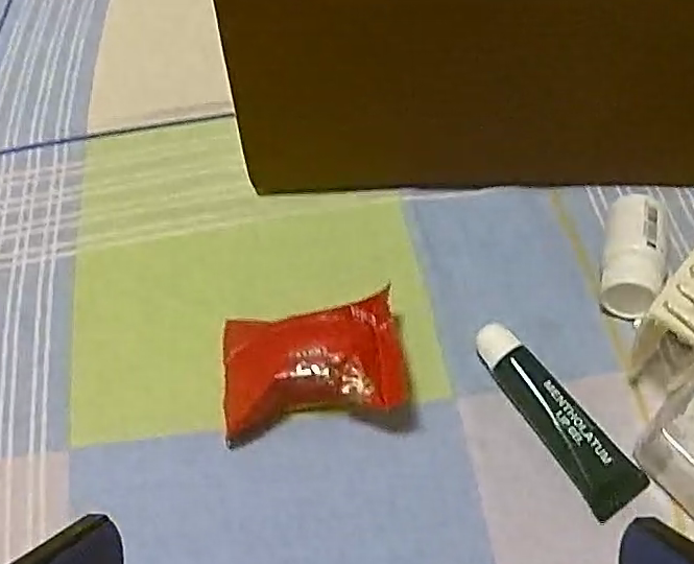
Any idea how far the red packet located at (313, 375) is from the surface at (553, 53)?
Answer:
14.9 centimetres
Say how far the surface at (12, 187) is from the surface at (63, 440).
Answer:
14.6 centimetres
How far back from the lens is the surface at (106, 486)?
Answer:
27.0 centimetres
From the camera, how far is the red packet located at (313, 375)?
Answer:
26.5 centimetres
